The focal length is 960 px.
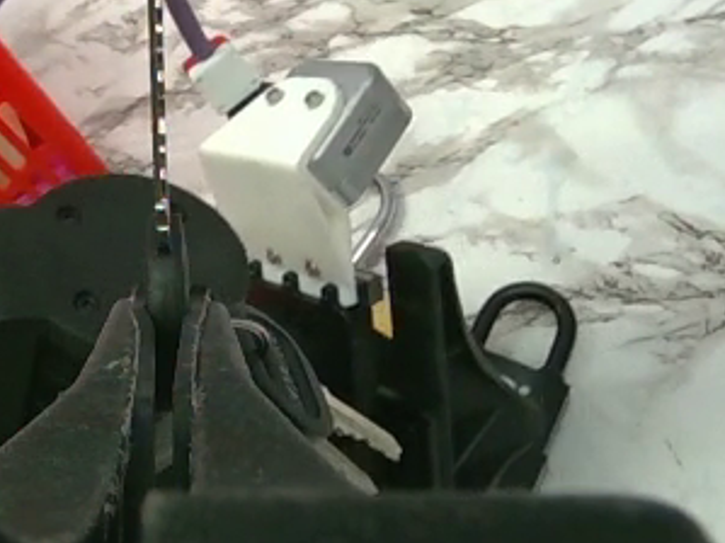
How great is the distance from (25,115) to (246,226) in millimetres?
245

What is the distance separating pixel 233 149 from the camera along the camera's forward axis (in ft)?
0.994

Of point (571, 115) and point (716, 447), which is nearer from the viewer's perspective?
point (716, 447)

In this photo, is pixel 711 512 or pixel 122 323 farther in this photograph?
pixel 711 512

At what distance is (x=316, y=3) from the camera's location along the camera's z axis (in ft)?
1.948

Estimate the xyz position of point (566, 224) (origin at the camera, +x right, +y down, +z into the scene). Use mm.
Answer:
(92, -23, 458)

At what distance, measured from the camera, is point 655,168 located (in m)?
0.453

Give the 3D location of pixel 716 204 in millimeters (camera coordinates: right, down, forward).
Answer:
(150, -30, 435)

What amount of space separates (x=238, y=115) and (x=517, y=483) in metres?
0.182

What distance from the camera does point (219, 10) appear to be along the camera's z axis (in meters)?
0.627

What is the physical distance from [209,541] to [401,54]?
0.531 m

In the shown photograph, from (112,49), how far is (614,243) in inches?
15.17

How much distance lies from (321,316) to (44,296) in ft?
0.402

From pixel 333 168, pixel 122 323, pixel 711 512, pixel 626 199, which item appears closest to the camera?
pixel 122 323

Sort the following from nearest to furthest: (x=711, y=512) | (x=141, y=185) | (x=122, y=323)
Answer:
(x=122, y=323)
(x=141, y=185)
(x=711, y=512)

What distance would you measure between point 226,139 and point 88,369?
20.3 centimetres

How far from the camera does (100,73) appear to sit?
0.648 meters

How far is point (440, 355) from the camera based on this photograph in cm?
31.7

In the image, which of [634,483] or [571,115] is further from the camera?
[571,115]

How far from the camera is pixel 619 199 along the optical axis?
45.3cm

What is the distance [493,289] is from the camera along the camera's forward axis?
45.6 cm

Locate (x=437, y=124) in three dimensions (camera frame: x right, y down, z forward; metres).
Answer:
(0.039, -0.078, 0.513)

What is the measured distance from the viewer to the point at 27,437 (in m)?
0.091
